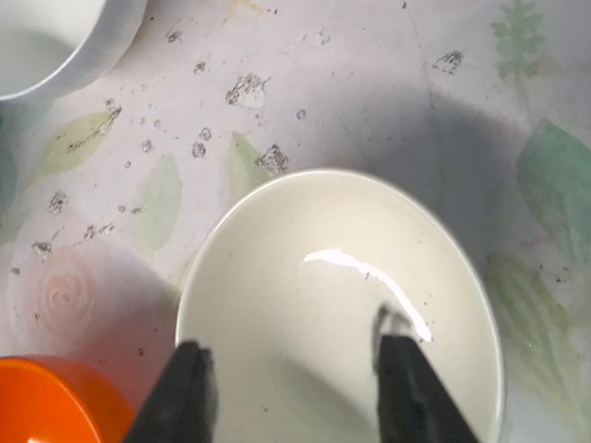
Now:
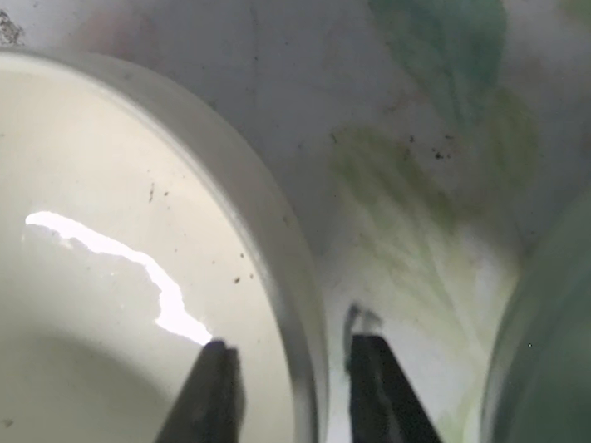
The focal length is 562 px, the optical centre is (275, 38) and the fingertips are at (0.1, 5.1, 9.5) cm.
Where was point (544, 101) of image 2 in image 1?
out of view
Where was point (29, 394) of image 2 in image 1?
[276, 393]
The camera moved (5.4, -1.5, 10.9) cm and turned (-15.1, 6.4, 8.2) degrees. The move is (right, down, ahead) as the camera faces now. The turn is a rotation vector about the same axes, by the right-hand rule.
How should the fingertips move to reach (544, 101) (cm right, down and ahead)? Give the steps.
In image 1: out of view, so can't triangulate
Depth ≈ 13.3 cm
Right of the camera = (x − centre x) × depth ÷ focal length = (544 − 275) × 13.3 ÷ 562 = 6.4 cm
Down from the camera = (y − centre y) × depth ÷ focal length = (101 − 38) × 13.3 ÷ 562 = 1.5 cm
Offset = (right, down, depth) − fingertips = (6.4, 1.5, 13.3) − (0.1, 5.1, 9.5) = (6.3, -3.6, 3.8) cm
Would closing now pinch that exact spot? no
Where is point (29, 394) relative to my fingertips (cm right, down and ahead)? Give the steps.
In image 1: (276, 393)
Lens distortion: small
Without the rotation = (276, 393) rotated by (15.1, -6.4, -8.2) degrees = (252, 213)
Disparity in x = 252 − 29 = 223 px
Pixels from centre = 252 − 275 = -23 px
Depth = (focal length × move right − pixels from centre × move ahead) ÷ disparity = (562 × 5.4 − (-23) × 10.9) ÷ 223 = (3034.8 − (-250.7)) ÷ 223 = 3285.5 ÷ 223 = 14.7 cm
Right of the camera ≈ -6.5 cm
Down from the camera ≈ 8.7 cm
Offset = (right, down, depth) − fingertips = (-6.5, 8.7, 14.7) − (0.1, 5.1, 9.5) = (-6.6, 3.6, 5.2) cm
Would closing now pinch that exact spot? no
